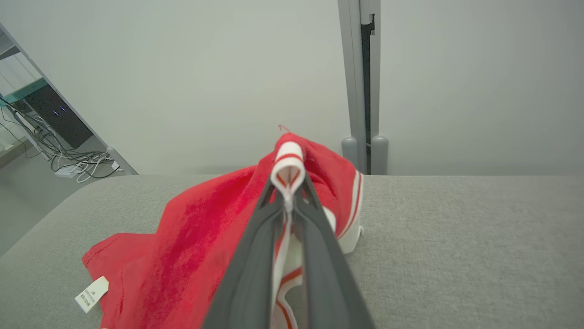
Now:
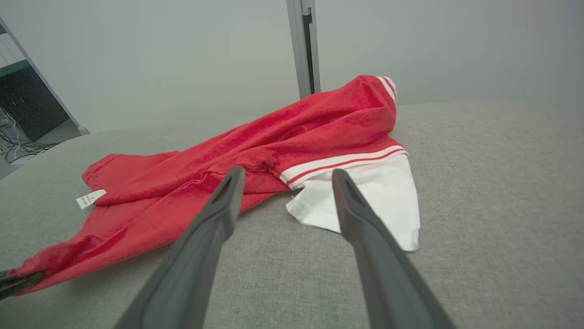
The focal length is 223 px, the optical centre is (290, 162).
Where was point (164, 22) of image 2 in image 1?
[182, 42]
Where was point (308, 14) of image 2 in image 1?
[370, 23]
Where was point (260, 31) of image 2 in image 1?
[300, 49]
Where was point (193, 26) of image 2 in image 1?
[216, 46]
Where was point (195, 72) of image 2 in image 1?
[221, 97]
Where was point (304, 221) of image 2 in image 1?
out of view
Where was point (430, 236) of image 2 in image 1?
out of view
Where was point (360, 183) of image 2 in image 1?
out of view
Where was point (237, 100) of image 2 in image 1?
[271, 127]
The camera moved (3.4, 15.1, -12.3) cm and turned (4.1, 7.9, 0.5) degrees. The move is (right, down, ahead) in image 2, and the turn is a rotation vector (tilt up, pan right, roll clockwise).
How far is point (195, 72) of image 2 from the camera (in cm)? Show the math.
In image 1: (221, 97)
Lens distortion: small
Without the rotation = (221, 97) rotated by (-4.1, -7.9, -0.5) degrees = (187, 112)
Shift in y = 112 - 72 = 40 px
Pixels from centre = 112 - 162 = -50 px
Depth = (focal length × move down - pixels from centre × move ahead) / shift = (223 × 15.1 - (-50) × (-12.3)) / 40 = (3367.3 - 615) / 40 = 2752.3 / 40 = 68.8 cm
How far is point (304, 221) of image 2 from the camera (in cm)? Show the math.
In image 1: out of view, so can't triangulate
Estimated depth ≈ 20.4 cm
